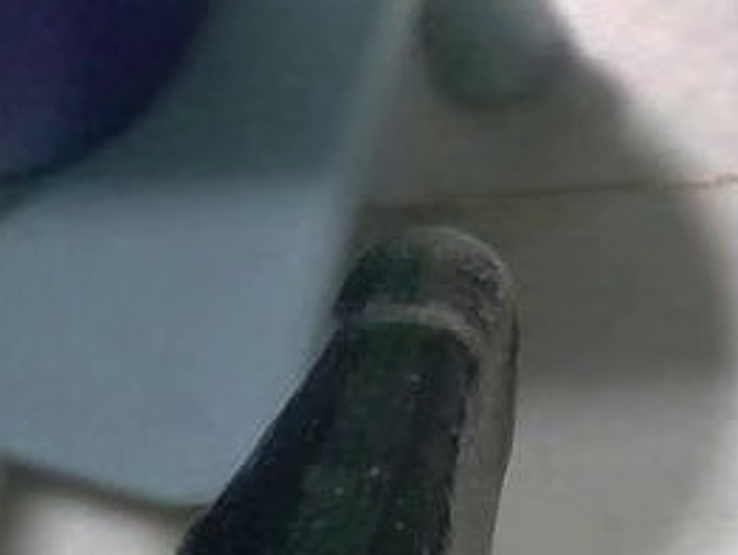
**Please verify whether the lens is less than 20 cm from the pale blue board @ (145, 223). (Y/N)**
N

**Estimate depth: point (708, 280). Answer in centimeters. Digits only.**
66.1

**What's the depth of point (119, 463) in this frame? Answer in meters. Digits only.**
0.416

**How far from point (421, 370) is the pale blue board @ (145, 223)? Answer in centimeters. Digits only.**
36.3

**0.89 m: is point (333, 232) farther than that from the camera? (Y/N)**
N

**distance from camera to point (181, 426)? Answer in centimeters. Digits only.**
41.4

